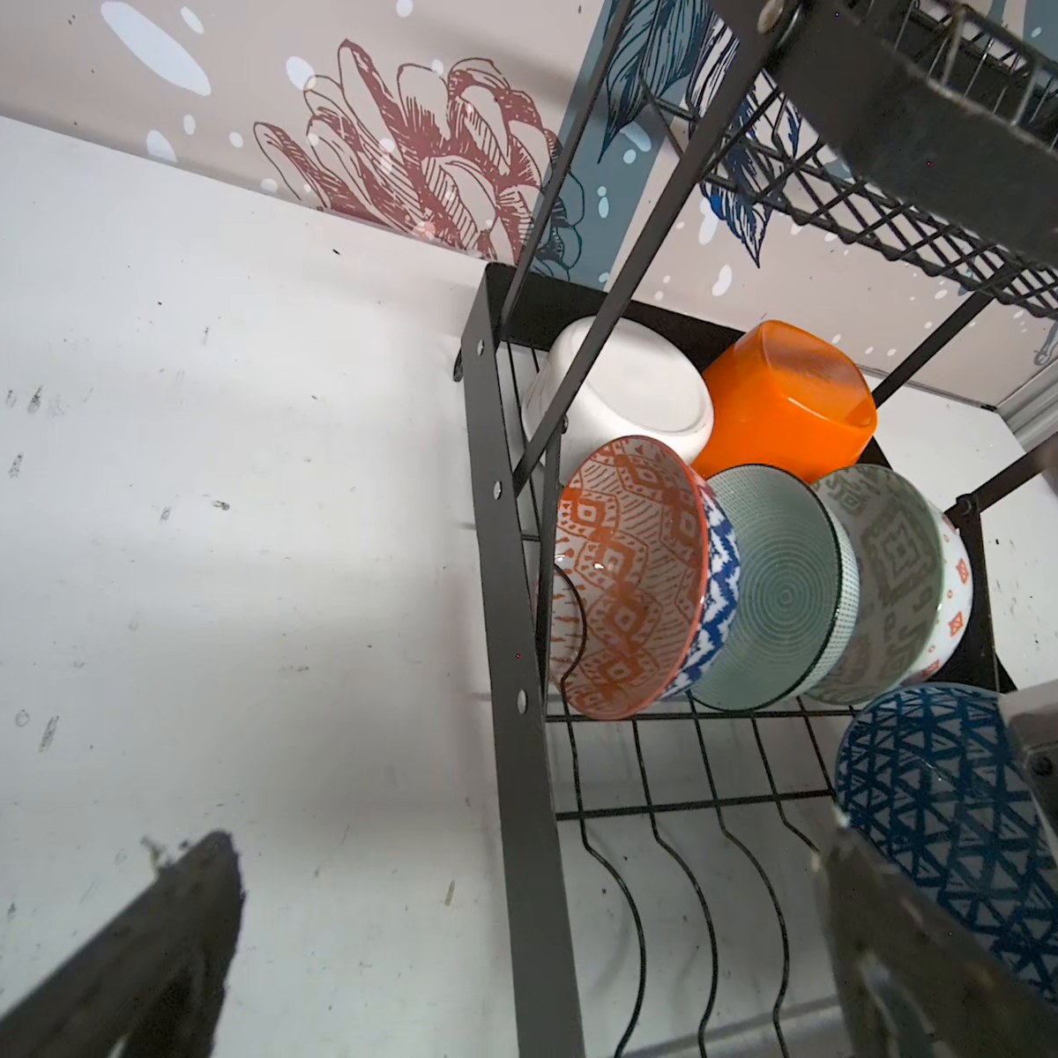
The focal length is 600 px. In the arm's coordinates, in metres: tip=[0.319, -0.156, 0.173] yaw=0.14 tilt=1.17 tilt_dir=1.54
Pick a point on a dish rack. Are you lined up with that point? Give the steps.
Dish rack: at (960, 141)
Going straight down, the gripper lands at: (352, 952)
Gap right in the picture ≈ 0.062 m
Gap up in the picture ≈ 0.107 m
Picture right, in the arm's axes = (cos(yaw), sin(yaw)) = (cos(0.14), sin(0.14)) = (0.990, 0.140)
Picture up, in the arm's axes = (-sin(yaw), cos(yaw)) = (-0.140, 0.990)
Move = gap right × picture right + gap up × picture up = 0.062 × (0.990, 0.140) + 0.107 × (-0.140, 0.990) = (0.046, 0.115) m
New position = tip + move = (0.319, -0.156) + (0.046, 0.115) = (0.365, -0.041) m
Length of the move = √(0.046² + 0.115²) = 0.124 m
Lined up (within 0.02 m)? 0.124 ≥ 0.02, so no
